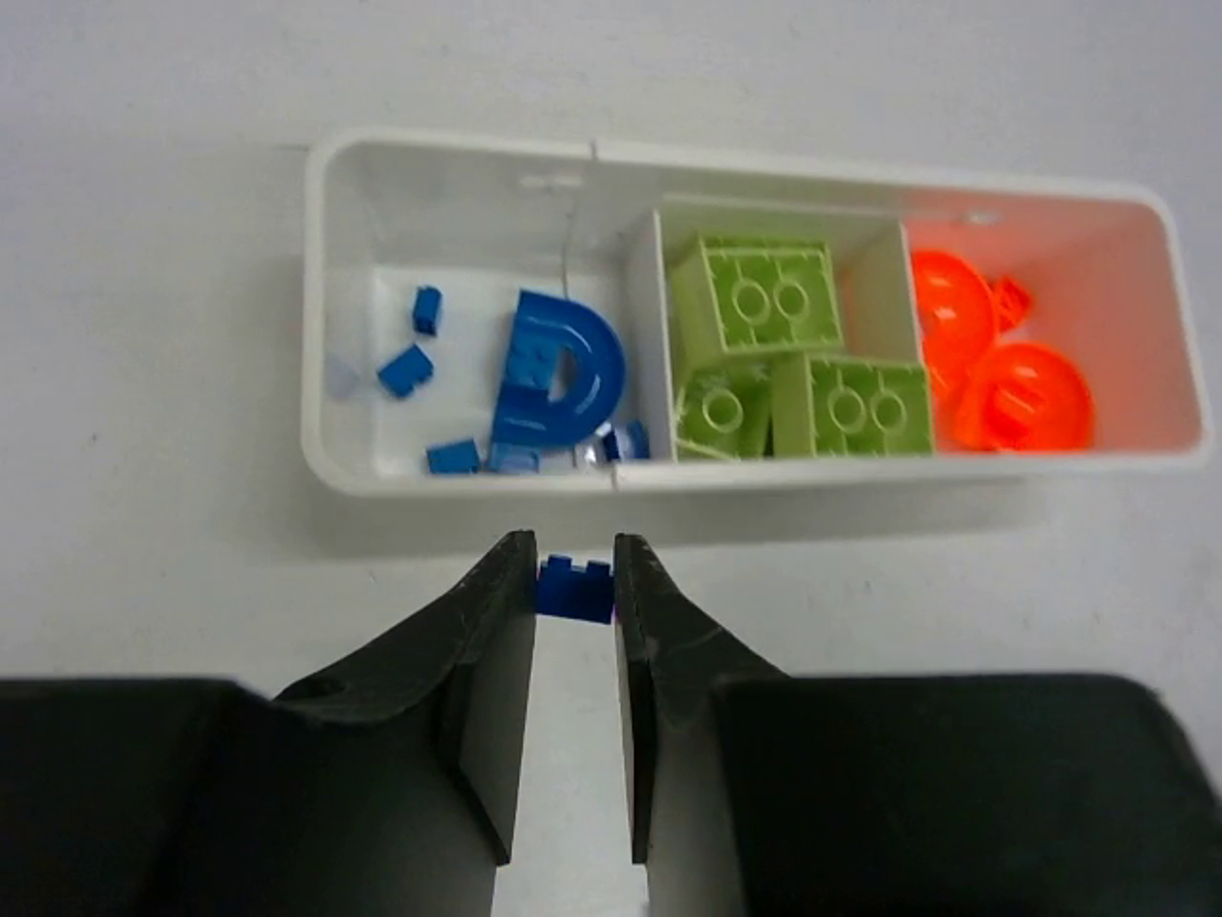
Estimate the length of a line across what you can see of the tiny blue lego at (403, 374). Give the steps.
True size ≈ 1.6 cm
Opposite edges: (386, 389), (426, 356)
Size in pixels = √((426 − 386)² + (389 − 356)²) = 52 px
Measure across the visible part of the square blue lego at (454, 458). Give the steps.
True size ≈ 1.6 cm
Opposite edges: (428, 463), (478, 454)
Size in pixels = √((478 − 428)² + (463 − 454)²) = 51 px
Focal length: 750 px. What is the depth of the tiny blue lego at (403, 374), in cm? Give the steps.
Distance from the camera = focal length × true size ÷ size in pixels = 750 × 1.6 ÷ 52 = 23.1 cm
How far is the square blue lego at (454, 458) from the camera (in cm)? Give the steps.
Distance from the camera = focal length × true size ÷ size in pixels = 750 × 1.6 ÷ 51 = 23.5 cm
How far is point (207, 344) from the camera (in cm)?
23.5
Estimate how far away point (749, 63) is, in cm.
29.8
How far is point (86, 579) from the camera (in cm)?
21.7
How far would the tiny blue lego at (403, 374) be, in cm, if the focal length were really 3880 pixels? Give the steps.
Distance from the camera = focal length × true size ÷ size in pixels = 3880 × 1.6 ÷ 52 = 119.4 cm
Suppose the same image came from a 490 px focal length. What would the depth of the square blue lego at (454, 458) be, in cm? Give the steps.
Distance from the camera = focal length × true size ÷ size in pixels = 490 × 1.6 ÷ 51 = 15.4 cm
